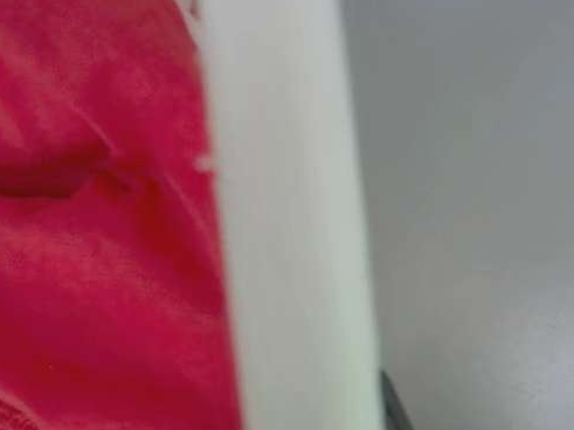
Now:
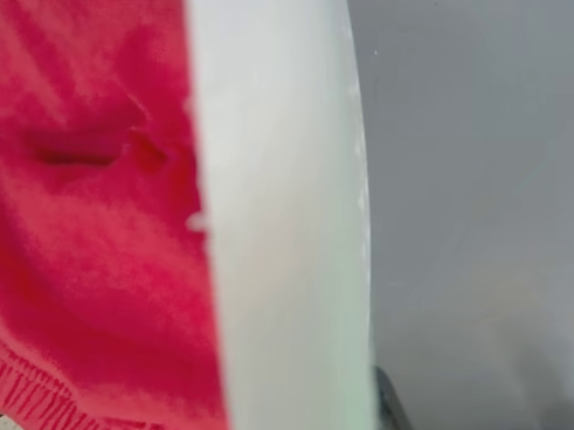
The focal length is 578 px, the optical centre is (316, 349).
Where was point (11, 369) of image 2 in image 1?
moved
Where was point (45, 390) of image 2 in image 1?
moved
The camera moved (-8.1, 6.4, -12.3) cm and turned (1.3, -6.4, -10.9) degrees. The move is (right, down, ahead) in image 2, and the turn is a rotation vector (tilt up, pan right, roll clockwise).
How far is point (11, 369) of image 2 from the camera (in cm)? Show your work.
In image 1: it moved, so can't triangulate
Depth by eye: about 18.0 cm
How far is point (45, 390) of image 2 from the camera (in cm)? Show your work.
In image 1: it moved, so can't triangulate
Depth by eye: about 18.0 cm
